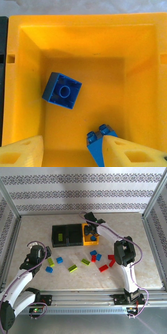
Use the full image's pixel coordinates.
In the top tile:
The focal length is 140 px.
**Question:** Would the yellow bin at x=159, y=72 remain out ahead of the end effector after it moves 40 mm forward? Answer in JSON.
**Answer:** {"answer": false}

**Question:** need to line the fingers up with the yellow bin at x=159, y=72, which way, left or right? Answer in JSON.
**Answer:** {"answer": "right"}

